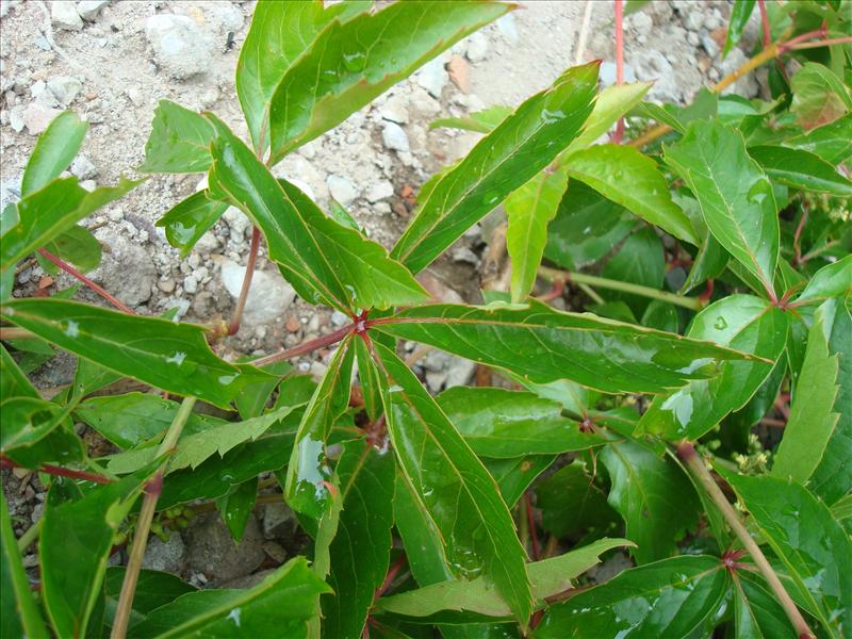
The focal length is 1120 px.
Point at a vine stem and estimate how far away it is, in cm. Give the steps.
Location: (618, 285)
Opposite edges: (539, 271), (703, 305)
Size in the image = √((703 - 539)² + (305 - 271)²) = 167 px
Real size ≈ 5.4 cm
Distance from the camera = focal length × real size / size in the image = 1120 × 5.4 / 167 = 36.2 cm
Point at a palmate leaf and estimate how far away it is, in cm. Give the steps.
Location: (560, 345)
Opposite edges: (375, 326), (749, 358)
Size in the image = √((749 - 375)² + (358 - 326)²) = 375 px
Real size ≈ 8.5 cm
Distance from the camera = focal length × real size / size in the image = 1120 × 8.5 / 375 = 25.4 cm
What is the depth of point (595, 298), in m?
0.372
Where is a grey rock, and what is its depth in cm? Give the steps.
Location: (224, 549)
Opposite edges: (187, 541), (264, 556)
Size in the image = √((264 - 187)² + (556 - 541)²) = 78 px
Real size ≈ 2.2 cm
Distance from the camera = focal length × real size / size in the image = 1120 × 2.2 / 78 = 31.6 cm
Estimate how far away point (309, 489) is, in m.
0.263
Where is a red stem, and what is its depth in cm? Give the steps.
Location: (246, 282)
Opposite edges: (232, 334), (258, 228)
Size in the image = √((258 - 232)² + (334 - 228)²) = 109 px
Real size ≈ 3.0 cm
Distance from the camera = focal length × real size / size in the image = 1120 × 3.0 / 109 = 30.8 cm
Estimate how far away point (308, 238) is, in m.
0.258
